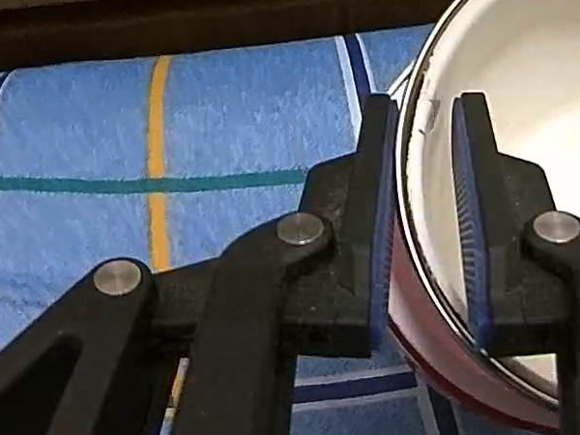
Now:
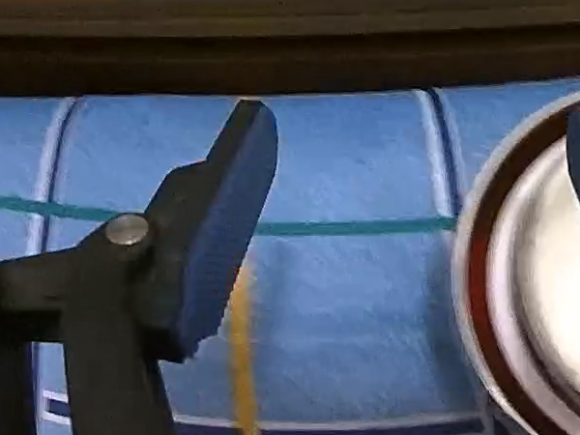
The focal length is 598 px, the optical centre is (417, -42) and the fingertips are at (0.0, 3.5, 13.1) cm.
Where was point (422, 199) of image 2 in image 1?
[342, 146]
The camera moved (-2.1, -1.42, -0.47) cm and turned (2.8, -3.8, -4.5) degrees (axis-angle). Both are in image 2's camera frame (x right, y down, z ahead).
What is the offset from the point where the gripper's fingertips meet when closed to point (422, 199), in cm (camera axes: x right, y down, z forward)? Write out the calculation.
Match in image 1: (342, 146)
Lens distortion: too large to triangulate
Estimated depth ≈ 21.0 cm
Right of the camera ≈ 0.2 cm
Down from the camera ≈ 9.0 cm
From the fingertips = (right, down, depth) − fingertips = (0.2, 9.0, 21.0) − (0.0, 3.5, 13.1) = (0.2, 5.5, 7.9) cm
Between the fingers? no
